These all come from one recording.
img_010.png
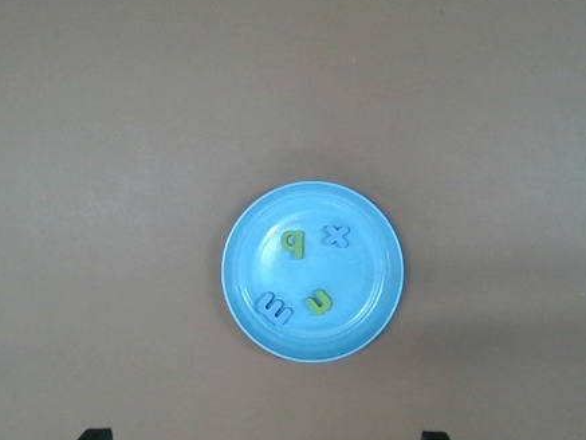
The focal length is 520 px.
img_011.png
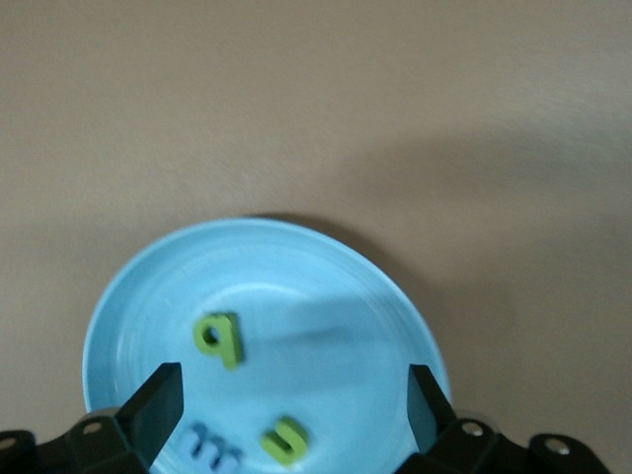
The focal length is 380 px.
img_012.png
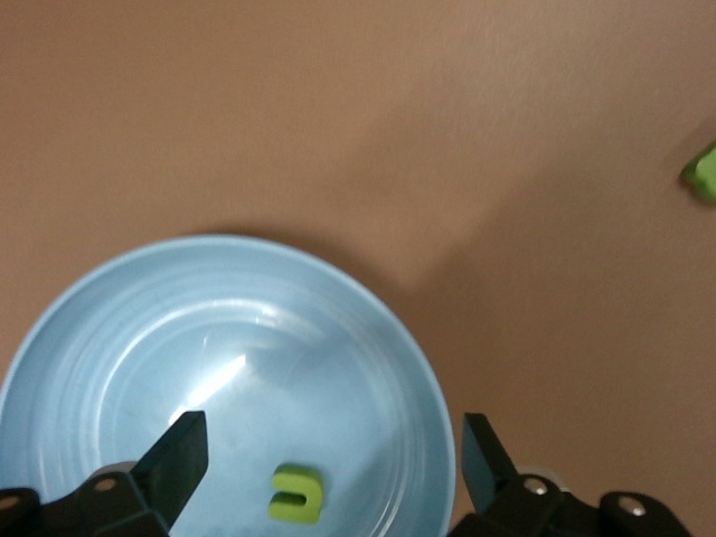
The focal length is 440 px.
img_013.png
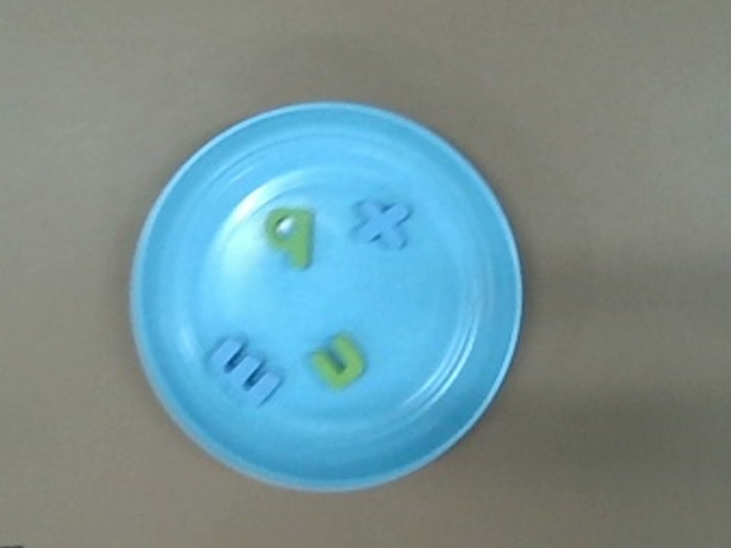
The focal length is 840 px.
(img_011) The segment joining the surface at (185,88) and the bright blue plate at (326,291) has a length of 13.4 cm.
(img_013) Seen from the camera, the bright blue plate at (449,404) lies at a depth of 44.5 cm.
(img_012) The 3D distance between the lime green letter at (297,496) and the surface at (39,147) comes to 20.6 cm.
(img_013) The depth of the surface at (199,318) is 44.7 cm.
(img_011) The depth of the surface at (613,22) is 17.5 cm.
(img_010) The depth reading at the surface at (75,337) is 59.4 cm.
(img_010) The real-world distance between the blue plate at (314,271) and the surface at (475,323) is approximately 19.7 cm.
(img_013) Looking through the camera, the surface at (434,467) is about 46.5 cm away.
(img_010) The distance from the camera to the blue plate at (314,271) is 58.7 cm.
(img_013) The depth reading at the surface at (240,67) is 44.5 cm.
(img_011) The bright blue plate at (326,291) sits 20.7 cm from the camera.
